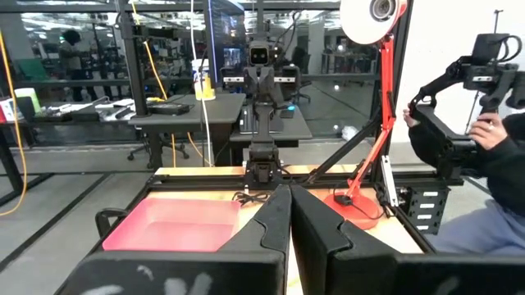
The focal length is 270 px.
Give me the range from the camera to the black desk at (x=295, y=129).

1.22 m, roughly.

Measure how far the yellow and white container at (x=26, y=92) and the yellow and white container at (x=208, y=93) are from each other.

About 1.43 m, straight-line.

